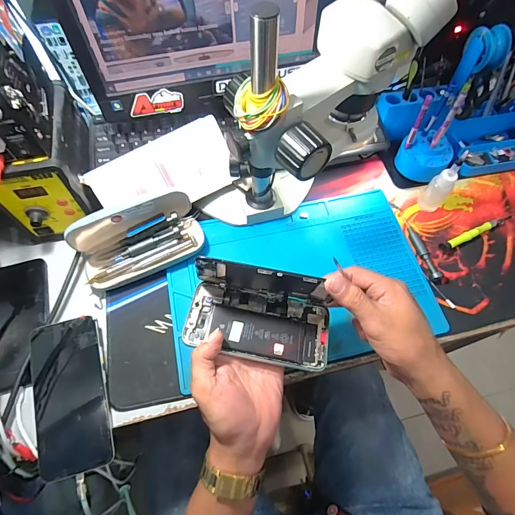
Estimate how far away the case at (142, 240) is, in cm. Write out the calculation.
Opposite edges: (71, 248), (188, 197)
True size ≈ 17.0 cm
Size in the image = √((188 − 71)² + (248 − 197)²) = 128 px
Focal length ≈ 340 px
Depth = focal length × true size / size in the image = 340 × 17.0 / 128 = 45.2 cm
